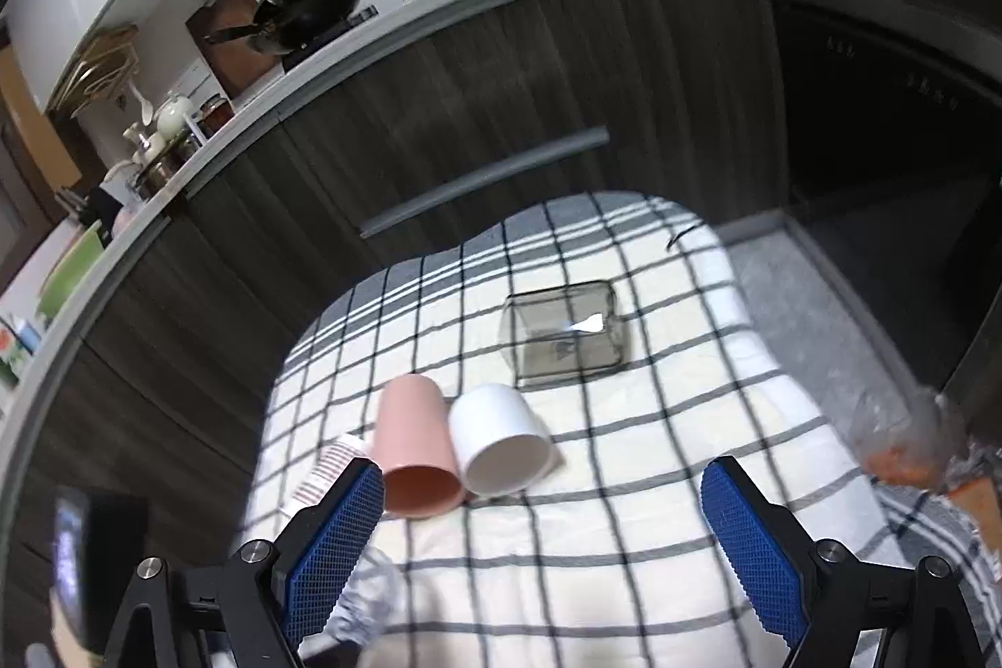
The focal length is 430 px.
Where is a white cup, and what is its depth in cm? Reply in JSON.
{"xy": [503, 448], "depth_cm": 27.7}
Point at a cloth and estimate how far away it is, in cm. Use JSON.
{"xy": [576, 620], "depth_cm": 23.4}
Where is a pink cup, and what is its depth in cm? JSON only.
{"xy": [410, 448], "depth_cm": 28.8}
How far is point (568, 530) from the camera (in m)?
0.279
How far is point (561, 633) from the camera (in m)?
0.231
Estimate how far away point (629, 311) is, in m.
0.388
